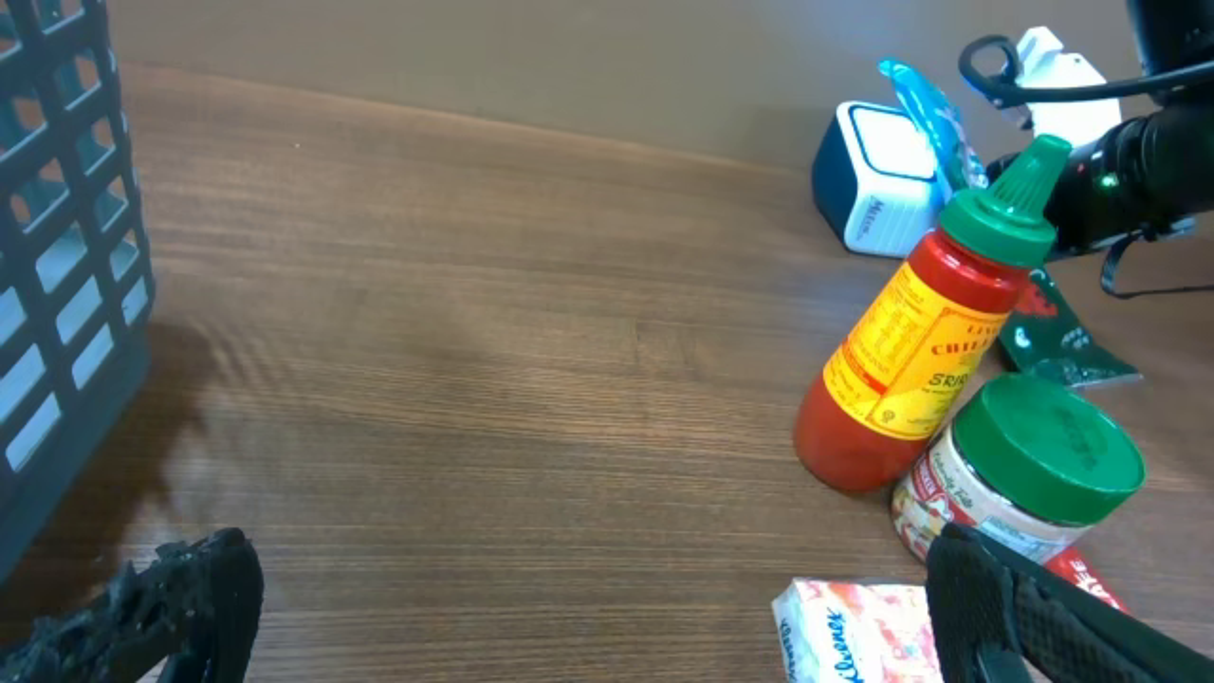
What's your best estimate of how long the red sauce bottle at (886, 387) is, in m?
~0.178 m

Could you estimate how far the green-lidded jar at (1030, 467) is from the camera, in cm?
~24.0 cm

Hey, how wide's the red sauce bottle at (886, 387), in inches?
~1.9 in

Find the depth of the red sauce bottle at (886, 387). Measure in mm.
~274 mm

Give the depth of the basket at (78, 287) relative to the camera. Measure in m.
~0.215 m

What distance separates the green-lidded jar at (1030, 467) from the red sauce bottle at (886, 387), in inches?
~2.4 in

